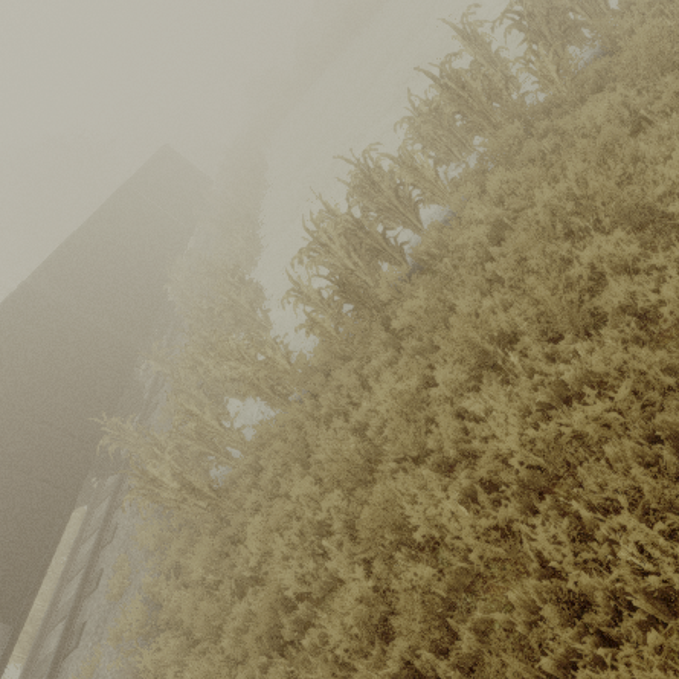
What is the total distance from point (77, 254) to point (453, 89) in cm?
1272

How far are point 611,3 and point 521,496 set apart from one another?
29.2 ft

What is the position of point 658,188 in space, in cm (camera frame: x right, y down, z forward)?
(292, -141, 472)

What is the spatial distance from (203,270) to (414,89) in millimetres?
9303

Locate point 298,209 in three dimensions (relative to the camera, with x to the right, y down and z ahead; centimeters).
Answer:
(-167, -509, 1874)

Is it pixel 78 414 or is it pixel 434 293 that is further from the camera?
pixel 78 414

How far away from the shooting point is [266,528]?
637 cm

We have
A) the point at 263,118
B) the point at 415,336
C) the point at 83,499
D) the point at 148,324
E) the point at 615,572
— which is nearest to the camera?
the point at 615,572

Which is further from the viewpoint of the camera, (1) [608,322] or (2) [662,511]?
(1) [608,322]

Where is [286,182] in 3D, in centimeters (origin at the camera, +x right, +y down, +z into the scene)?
(-270, -775, 2346)

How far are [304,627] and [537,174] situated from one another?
6020mm

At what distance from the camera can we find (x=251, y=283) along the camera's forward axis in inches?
542

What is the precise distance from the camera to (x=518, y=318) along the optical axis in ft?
16.9

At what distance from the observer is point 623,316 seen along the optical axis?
15.3ft

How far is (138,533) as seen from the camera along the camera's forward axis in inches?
374

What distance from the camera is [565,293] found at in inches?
203

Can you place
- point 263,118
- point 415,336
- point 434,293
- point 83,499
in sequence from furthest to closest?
point 263,118
point 83,499
point 415,336
point 434,293

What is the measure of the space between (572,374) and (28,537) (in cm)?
936

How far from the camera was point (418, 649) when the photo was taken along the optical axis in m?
4.35

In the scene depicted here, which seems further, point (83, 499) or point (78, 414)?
point (83, 499)

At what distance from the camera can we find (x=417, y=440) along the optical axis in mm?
5602
